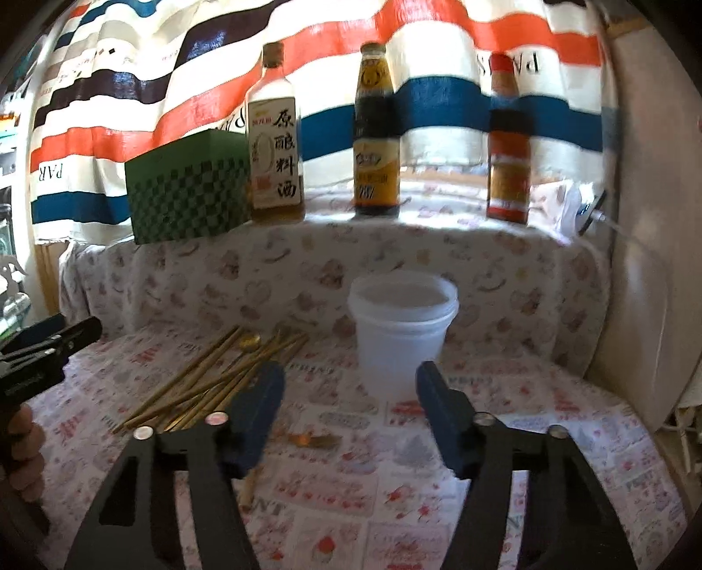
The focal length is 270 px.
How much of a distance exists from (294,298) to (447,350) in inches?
7.95

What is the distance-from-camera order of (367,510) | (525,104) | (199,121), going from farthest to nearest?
(199,121) > (525,104) > (367,510)

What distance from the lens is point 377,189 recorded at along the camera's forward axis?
0.304 m

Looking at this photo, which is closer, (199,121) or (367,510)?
(367,510)

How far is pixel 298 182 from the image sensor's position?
0.303 m

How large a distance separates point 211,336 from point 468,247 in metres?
0.362

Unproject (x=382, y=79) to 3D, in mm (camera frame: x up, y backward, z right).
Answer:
(264, -249, 39)

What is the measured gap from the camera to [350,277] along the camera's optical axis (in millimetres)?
314

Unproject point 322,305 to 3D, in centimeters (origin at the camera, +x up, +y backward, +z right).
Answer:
(-1.2, -33.3, -3.6)

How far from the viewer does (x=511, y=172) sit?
273 mm

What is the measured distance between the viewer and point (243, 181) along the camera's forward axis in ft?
1.065

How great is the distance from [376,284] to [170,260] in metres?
0.297

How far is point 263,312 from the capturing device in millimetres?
345

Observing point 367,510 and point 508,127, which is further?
point 508,127

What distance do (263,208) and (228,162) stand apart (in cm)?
7.8

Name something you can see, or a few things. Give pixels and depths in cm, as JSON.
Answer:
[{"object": "translucent plastic tub", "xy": [404, 325], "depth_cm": 19.7}, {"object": "red-capped bottle", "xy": [509, 145], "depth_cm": 26.4}, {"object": "gold fork", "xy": [314, 439], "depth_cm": 20.1}]

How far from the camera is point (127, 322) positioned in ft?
1.297

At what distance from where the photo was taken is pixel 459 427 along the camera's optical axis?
0.072m
